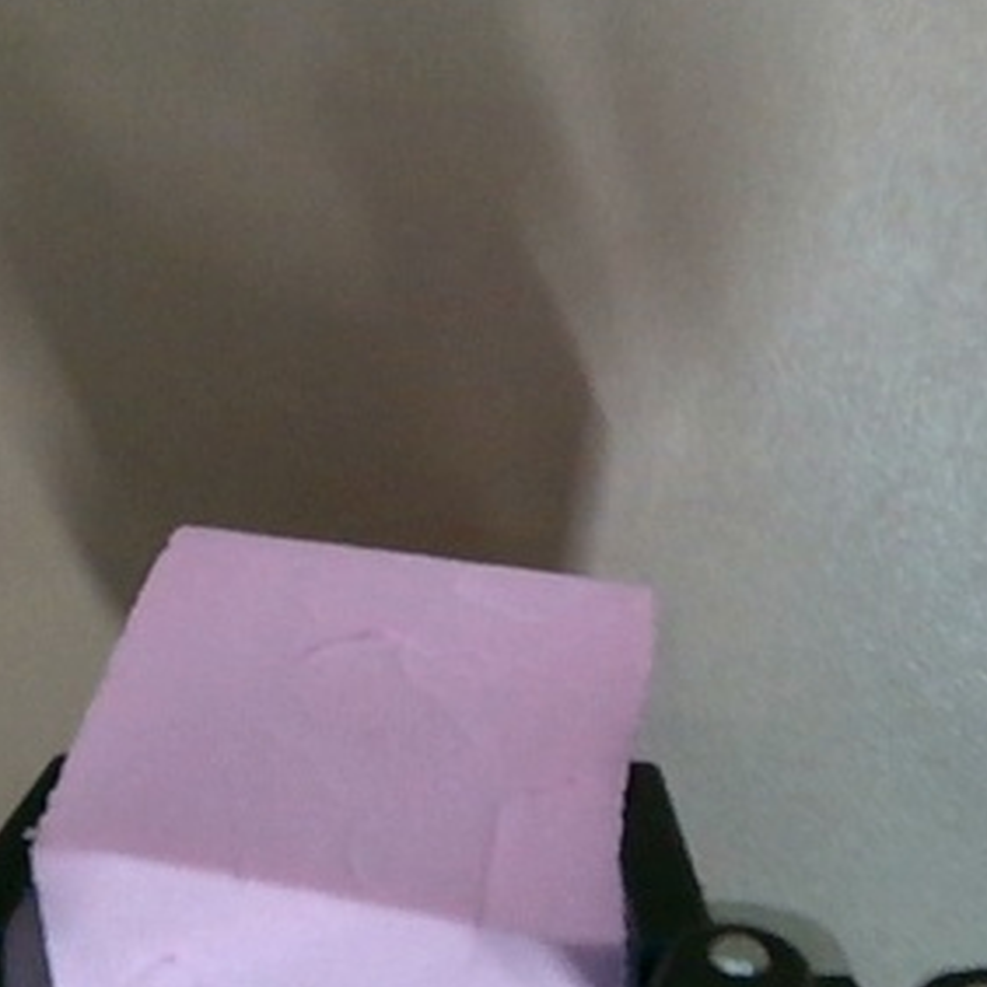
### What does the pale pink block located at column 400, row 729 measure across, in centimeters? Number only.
5.3

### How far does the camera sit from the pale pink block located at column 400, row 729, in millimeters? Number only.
136

